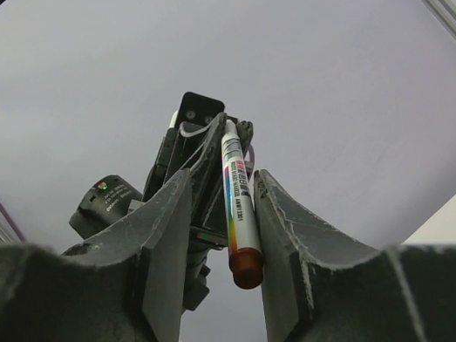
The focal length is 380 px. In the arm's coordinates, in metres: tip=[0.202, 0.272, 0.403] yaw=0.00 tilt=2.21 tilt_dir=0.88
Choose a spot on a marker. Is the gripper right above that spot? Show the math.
Marker: pixel (244, 245)
Where the gripper would land: (226, 182)
Gap right in the picture ≈ -0.006 m (measured in the arm's xy plane; from this camera angle, the point appears right of the landing spot)
Gap up in the picture ≈ -0.037 m
Picture right, in the arm's axes = (cos(yaw), sin(yaw)) = (cos(0.00), sin(0.00)) = (1.000, 0.000)
Picture up, in the arm's axes = (-sin(yaw), cos(yaw)) = (0.000, 1.000)
Move = gap right × picture right + gap up × picture up = -0.006 × (1.000, 0.000) + (-0.037) × (0.000, 1.000) = (-0.006, -0.037) m
New position = tip + move = (0.202, 0.272) + (-0.006, -0.037) = (0.196, 0.235) m
Length of the move = √((-0.006)² + (-0.037)²) = 0.037 m
Lined up (within 0.02 m)? 0.037 ≥ 0.02, so no
